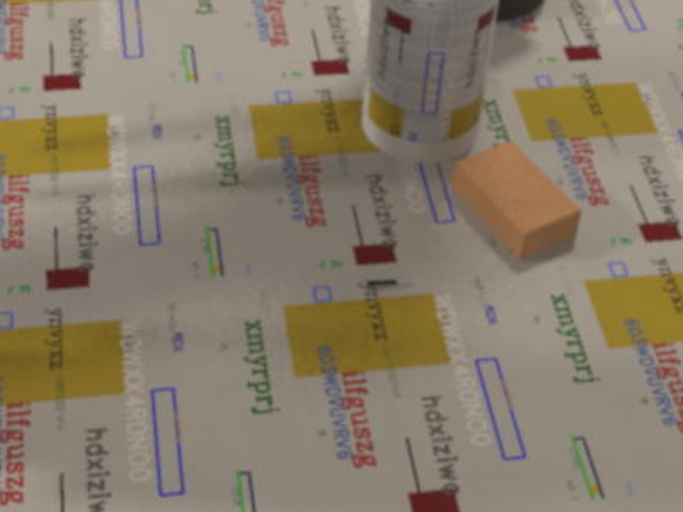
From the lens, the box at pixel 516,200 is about thirty inches away.
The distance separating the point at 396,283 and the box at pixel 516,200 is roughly three inches.
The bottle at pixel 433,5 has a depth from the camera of twenty-nine inches.
